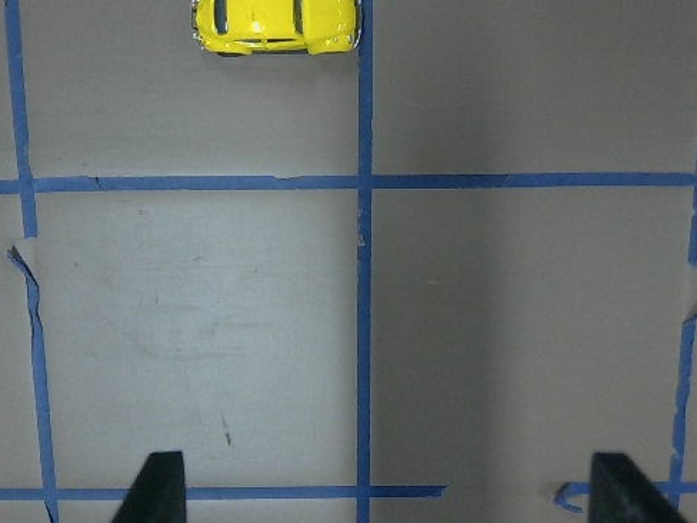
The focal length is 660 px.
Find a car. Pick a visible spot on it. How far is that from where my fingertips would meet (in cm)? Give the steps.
Where the fingertips would meet: pixel (382, 468), depth: about 16.0 cm
Car: pixel (239, 17), depth: about 43.0 cm
Forward = object depth - fingertip depth = 43.0 - 16.0 = 27.0 cm
Right of the fingertips: about -7.3 cm
Down from the fingertips: about -19.5 cm
Distance = sqrt(forward^2 + right^2 + down^2) = sqrt(27.0^2 + (-7.3)^2 + (-19.5)^2) = 34.1 cm
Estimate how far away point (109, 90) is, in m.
0.461
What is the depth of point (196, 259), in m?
0.481
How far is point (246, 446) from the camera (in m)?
0.504
